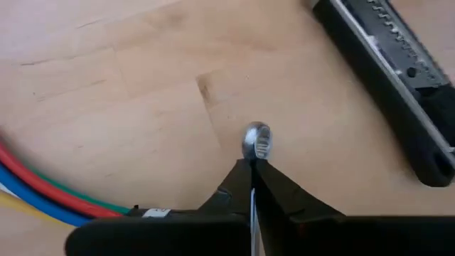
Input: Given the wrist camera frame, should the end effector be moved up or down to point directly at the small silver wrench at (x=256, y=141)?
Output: Up
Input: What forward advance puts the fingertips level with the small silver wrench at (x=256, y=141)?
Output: 0.4 inches
